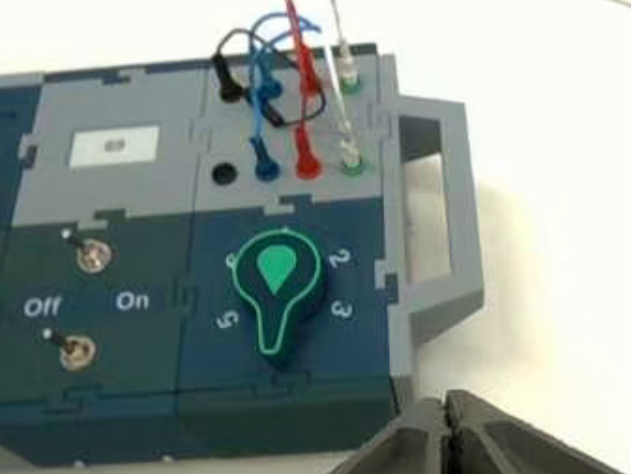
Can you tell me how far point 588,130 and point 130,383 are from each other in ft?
1.072

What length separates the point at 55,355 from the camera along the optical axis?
1.281 ft

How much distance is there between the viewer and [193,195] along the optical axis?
0.426 m

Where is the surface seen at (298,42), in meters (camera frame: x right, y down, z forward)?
(-0.007, -0.103, 0.432)

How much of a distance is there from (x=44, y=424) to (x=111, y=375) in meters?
0.036

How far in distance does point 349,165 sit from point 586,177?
0.171 metres

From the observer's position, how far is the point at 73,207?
435mm

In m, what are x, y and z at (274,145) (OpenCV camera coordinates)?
(-0.020, -0.048, 0.433)

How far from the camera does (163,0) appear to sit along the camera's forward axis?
63.8 cm

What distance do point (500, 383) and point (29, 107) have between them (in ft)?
1.018

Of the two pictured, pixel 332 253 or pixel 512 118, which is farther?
pixel 512 118

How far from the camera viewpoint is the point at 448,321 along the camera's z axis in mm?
387

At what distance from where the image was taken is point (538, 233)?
47.7 centimetres

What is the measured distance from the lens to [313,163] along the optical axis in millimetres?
416

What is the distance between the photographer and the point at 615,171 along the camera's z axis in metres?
0.490

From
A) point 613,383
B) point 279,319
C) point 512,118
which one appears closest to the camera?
point 279,319

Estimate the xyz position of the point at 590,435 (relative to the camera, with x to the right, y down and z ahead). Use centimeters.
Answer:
(14.8, 10.6, 40.8)

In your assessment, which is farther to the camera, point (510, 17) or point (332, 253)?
point (510, 17)

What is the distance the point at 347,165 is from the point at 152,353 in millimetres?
135

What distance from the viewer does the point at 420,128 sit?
1.426ft

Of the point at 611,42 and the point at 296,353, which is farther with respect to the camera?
the point at 611,42

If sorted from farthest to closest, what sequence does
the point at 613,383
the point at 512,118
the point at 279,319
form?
the point at 512,118, the point at 613,383, the point at 279,319

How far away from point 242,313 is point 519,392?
0.161 meters
